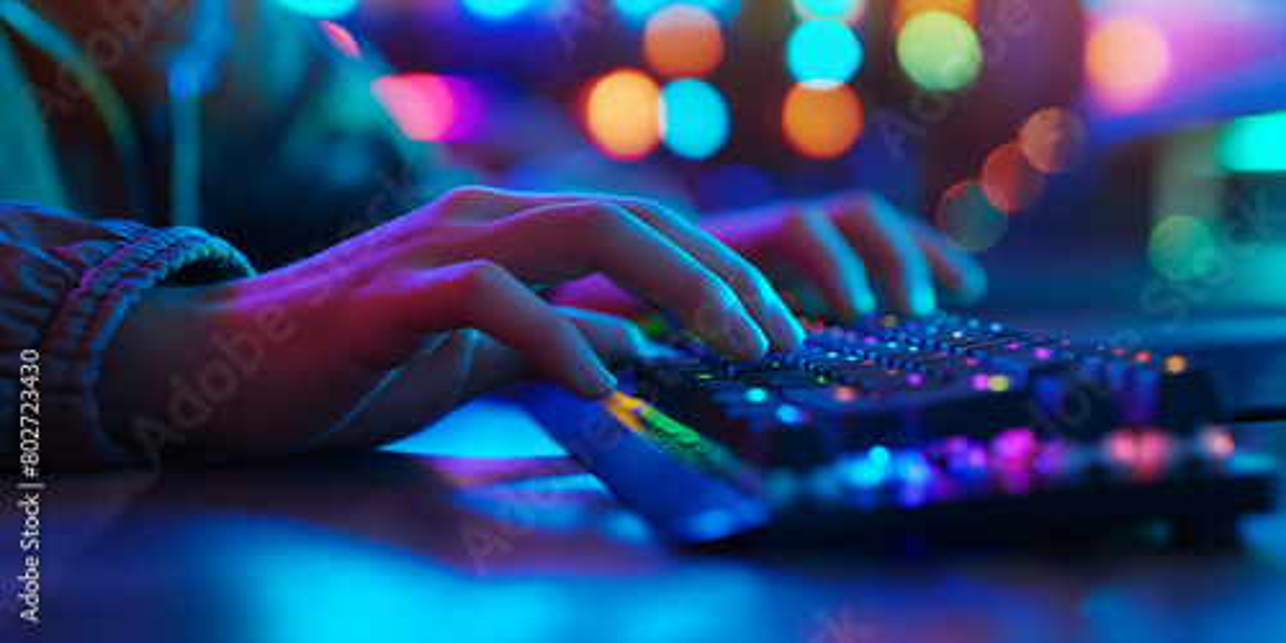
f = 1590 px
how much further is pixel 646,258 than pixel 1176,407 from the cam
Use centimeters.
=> Around 9.9 cm
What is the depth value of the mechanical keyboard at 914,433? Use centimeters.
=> Around 50.6 cm
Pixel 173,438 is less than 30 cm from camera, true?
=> No
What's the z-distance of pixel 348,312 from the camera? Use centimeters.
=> Around 61.8 cm
